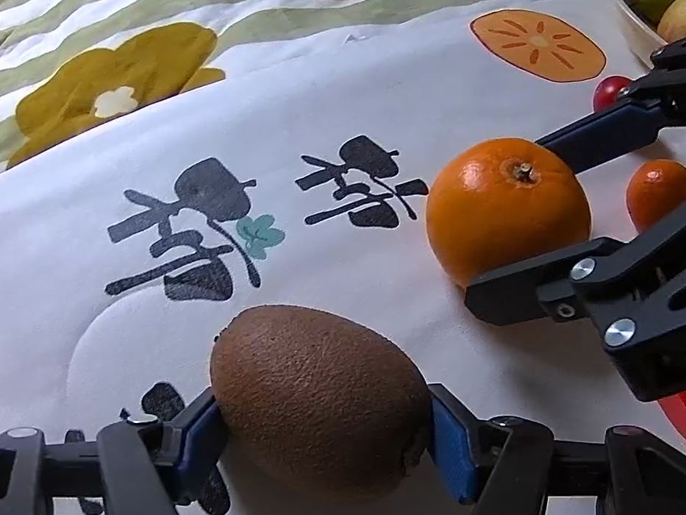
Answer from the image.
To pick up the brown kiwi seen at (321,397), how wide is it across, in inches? 2.3 inches
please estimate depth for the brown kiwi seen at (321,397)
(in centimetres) 12.4 centimetres
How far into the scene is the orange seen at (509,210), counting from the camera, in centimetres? 16.3 centimetres
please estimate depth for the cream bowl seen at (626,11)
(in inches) 10.3 inches
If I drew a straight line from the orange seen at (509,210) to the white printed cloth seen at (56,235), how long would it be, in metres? 0.172 metres
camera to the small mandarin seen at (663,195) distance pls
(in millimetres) 189 millimetres
